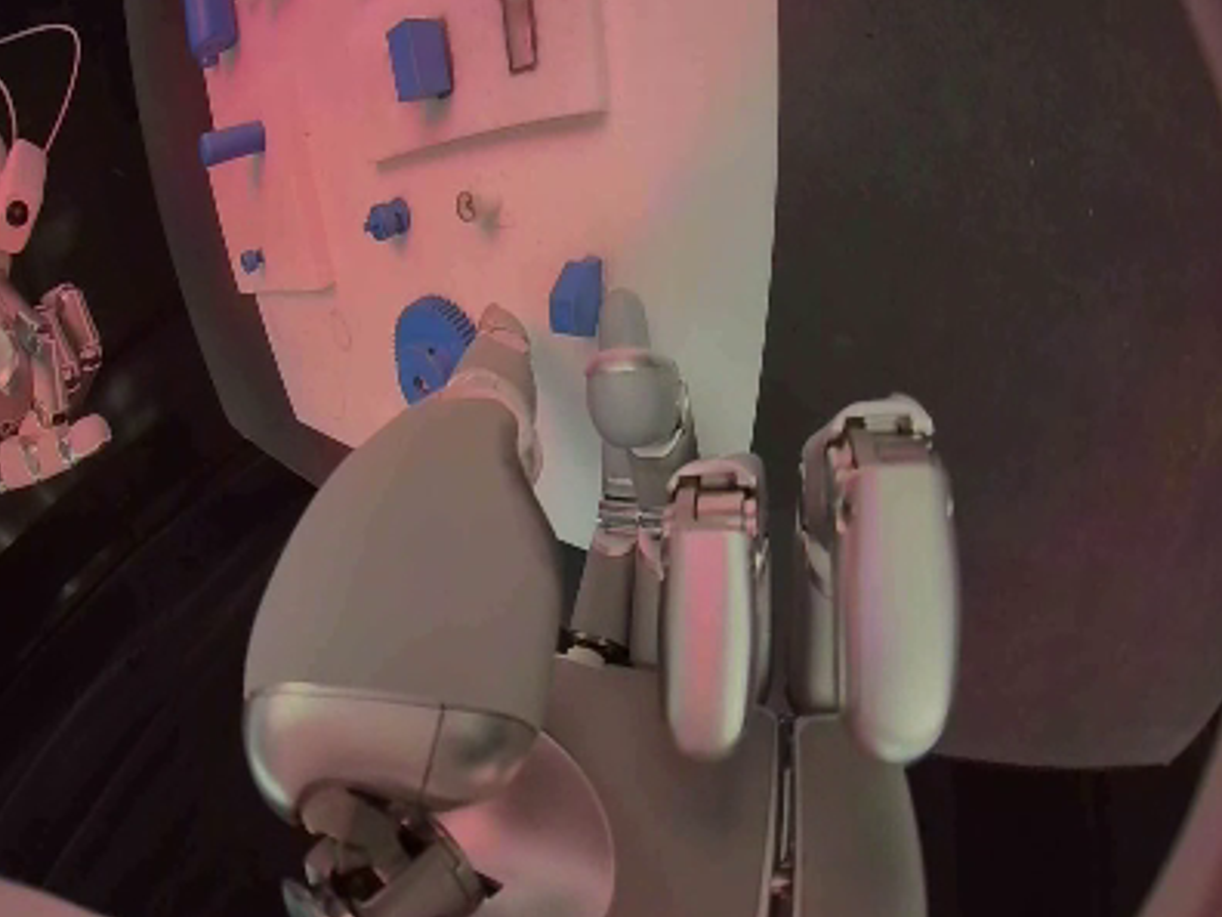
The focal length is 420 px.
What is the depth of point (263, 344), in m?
0.33
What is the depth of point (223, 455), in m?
0.88
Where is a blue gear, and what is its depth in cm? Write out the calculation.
Position in the image: (433, 331)
Edge pixels: (402, 384), (451, 302)
Apparent size = sqrt((451 - 402)^2 + (384 - 302)^2) = 96 px
Real size: about 4.3 cm
Distance = focal length * real size / apparent size = 420 * 4.3 / 96 = 18.8 cm
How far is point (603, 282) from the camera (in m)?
0.15
